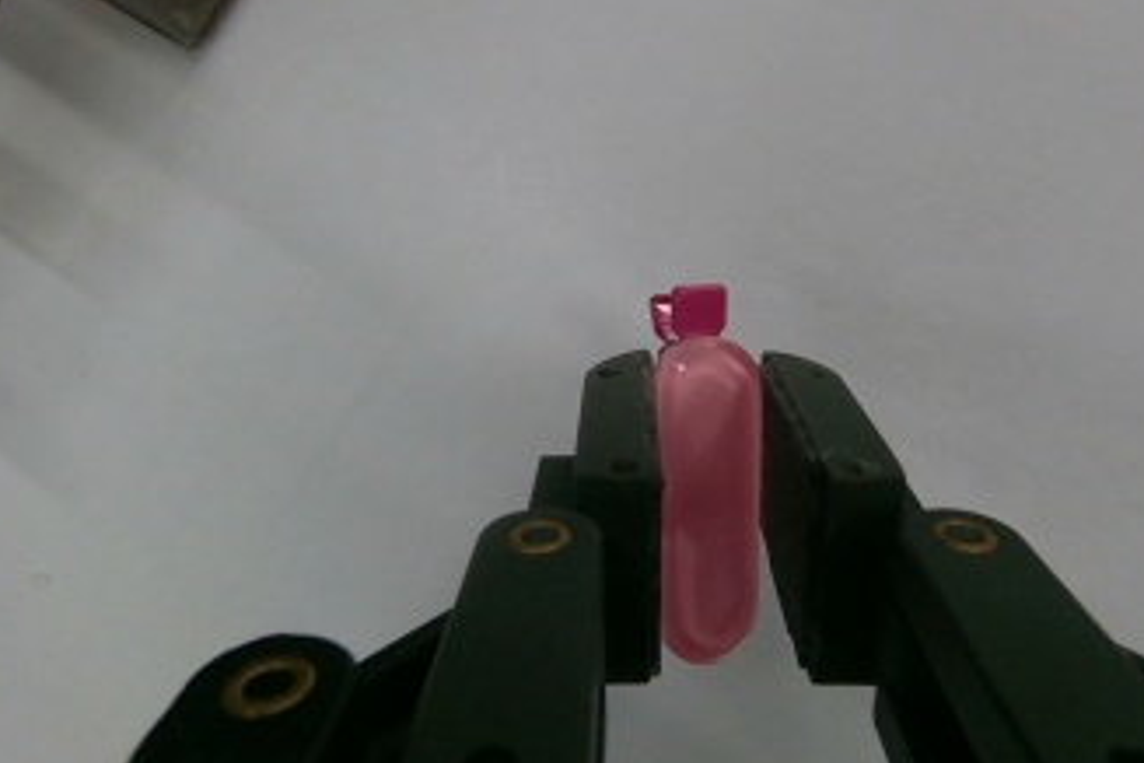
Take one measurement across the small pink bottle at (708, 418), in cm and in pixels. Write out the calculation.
Actual size ≈ 4.9 cm
Endpoints: (704, 284), (716, 659)
Apparent size = √((716 - 704)² + (659 - 284)²) = 375 px
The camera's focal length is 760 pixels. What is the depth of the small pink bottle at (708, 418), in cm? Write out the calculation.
Depth = focal length × actual size / apparent size = 760 × 4.9 / 375 = 9.9 cm
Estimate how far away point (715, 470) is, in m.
0.10
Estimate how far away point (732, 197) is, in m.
0.14
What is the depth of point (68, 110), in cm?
16.3
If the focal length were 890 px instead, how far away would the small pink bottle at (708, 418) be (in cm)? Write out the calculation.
Depth = focal length × actual size / apparent size = 890 × 4.9 / 375 = 11.6 cm
